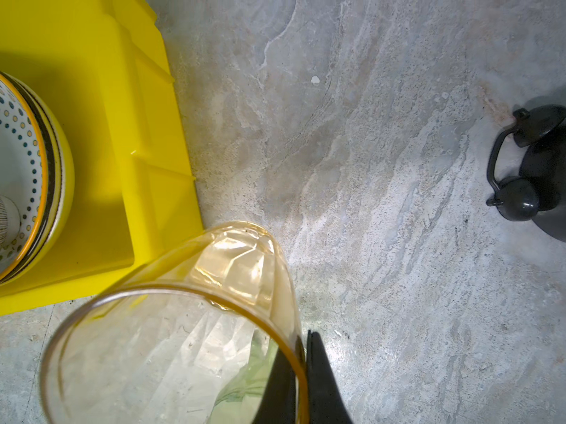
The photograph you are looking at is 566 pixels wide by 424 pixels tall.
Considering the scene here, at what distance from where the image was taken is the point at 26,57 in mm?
260

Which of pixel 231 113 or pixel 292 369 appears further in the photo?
pixel 231 113

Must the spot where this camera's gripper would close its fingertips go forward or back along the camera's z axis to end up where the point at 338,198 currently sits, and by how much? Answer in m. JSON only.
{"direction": "forward", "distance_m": 0.135}

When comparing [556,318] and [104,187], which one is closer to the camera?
[556,318]

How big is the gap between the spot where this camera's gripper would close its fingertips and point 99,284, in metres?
0.143

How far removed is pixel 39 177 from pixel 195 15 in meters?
0.217

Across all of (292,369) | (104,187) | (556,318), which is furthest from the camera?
(104,187)

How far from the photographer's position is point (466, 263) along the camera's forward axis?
0.683 ft

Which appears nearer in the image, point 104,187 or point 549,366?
point 549,366

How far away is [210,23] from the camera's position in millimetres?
253

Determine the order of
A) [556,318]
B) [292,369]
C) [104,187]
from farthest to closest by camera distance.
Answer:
[104,187] > [556,318] > [292,369]

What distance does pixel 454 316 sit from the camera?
210mm

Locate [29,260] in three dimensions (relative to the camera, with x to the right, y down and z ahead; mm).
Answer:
(-228, 41, 235)

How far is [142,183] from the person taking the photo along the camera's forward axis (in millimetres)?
164

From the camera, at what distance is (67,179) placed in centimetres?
23.8

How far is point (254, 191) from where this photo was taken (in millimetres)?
246

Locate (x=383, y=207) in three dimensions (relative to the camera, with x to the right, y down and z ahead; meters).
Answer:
(0.097, -0.004, 0.222)

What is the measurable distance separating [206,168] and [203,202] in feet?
0.109

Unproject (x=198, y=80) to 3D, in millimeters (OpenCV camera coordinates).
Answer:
(-87, -129, 256)

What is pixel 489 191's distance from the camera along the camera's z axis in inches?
8.02

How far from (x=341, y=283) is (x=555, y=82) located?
0.836ft

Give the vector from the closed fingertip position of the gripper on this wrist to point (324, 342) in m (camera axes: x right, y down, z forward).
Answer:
(0.036, 0.071, 0.139)

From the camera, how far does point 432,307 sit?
0.703ft

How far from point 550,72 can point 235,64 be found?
292 millimetres

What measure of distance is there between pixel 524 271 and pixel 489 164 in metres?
0.095

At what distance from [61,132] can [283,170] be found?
0.697 ft

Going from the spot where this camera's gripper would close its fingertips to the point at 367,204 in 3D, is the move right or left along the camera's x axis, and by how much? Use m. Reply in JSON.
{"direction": "right", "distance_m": 0.076}
